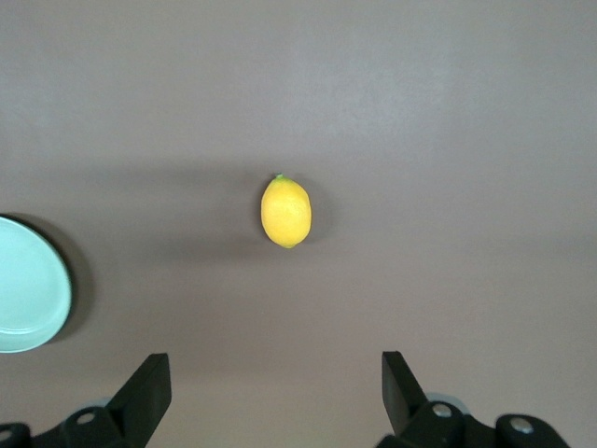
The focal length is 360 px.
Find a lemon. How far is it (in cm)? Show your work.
Pixel: (284, 211)
Endpoints: (286, 177), (286, 246)
Apparent size = 246 - 177 = 69 px
Real size ≈ 8.4 cm
Distance = focal length · real size / apparent size = 360 · 8.4 / 69 = 43.8 cm
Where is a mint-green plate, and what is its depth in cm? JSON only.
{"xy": [23, 285], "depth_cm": 49.4}
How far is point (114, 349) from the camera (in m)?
0.529
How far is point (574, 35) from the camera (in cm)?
42.7
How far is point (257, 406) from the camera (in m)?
0.554
